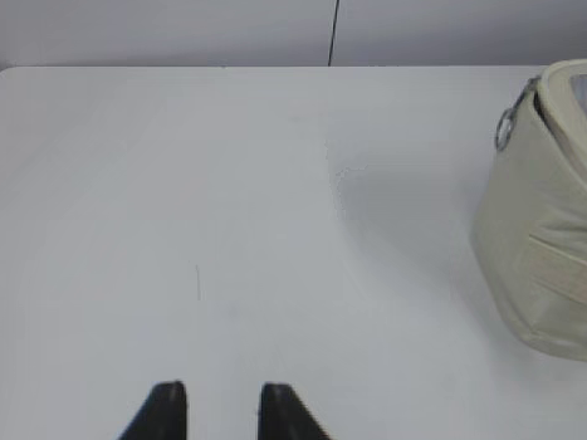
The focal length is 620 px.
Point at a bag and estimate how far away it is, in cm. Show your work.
Position in the image: (546, 230)
Edge pixels: (540, 74), (540, 351)
Size in pixels = 351 - 74 = 277 px
Physical size ≈ 18.0 cm
Depth = focal length × physical size / size in pixels = 620 × 18.0 / 277 = 40.3 cm
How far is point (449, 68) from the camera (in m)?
0.667
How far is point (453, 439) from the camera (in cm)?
37.3
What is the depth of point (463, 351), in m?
0.416
